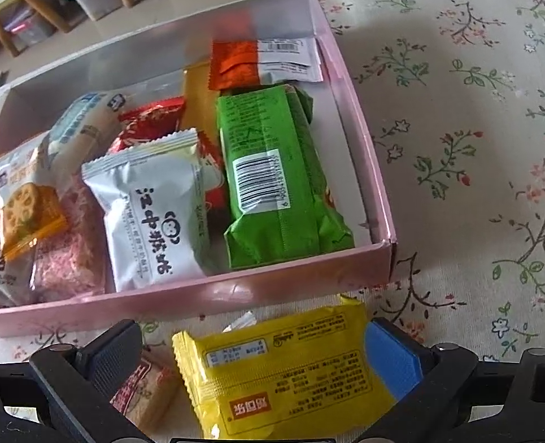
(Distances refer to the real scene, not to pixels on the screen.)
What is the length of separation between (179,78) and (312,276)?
195mm

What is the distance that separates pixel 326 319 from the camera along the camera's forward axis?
0.17 m

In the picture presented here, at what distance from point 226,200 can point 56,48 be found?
112.2 centimetres

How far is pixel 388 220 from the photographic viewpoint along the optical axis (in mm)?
161

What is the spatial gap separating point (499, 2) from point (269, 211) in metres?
0.26

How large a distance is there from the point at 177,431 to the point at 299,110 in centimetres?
16.8

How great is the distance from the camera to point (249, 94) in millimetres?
211

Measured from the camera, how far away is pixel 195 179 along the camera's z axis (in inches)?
7.52

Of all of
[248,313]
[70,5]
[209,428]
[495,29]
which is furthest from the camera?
[70,5]

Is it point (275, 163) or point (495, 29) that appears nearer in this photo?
point (275, 163)

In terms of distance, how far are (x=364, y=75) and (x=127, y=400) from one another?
233 millimetres

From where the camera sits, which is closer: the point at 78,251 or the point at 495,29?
the point at 78,251

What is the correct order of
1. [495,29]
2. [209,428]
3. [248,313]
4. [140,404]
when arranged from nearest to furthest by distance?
[209,428], [140,404], [248,313], [495,29]

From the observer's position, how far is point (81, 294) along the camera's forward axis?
209 millimetres

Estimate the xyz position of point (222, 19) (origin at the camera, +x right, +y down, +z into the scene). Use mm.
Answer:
(-33, -140, 267)

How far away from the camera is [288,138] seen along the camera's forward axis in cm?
19.0

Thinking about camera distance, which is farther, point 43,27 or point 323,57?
point 43,27

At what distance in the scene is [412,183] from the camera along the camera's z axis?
8.40 inches

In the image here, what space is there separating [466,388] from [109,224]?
0.17 m

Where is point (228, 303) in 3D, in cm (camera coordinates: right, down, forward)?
(-2.0, 3.8, 19.1)

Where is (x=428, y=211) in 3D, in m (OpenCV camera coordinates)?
(0.079, -0.005, 0.204)

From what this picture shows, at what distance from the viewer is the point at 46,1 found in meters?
0.95

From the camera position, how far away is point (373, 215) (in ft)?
0.65
